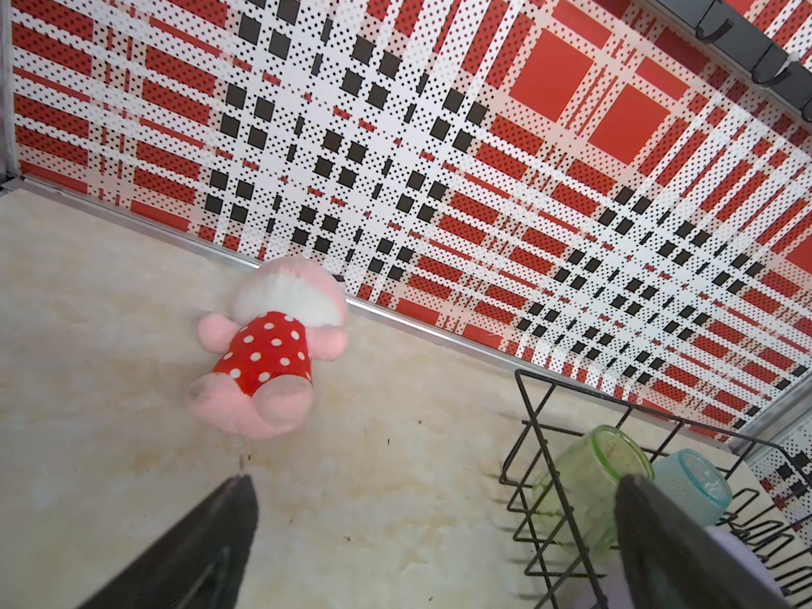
Would a gripper starting at the right edge of the image have less or more risk of hitting the frosted cup at (603, 456) than one at the left edge?
Answer: more
To make the pink plush at (254, 397) bump the frosted cup at (603, 456) by a sideways shove, should the shove go leftward or rightward, as the camera sees it?
Answer: rightward
To blur out the pink plush at (254, 397) for privacy, which half of the image can stay sharp, right or left?
Answer: right
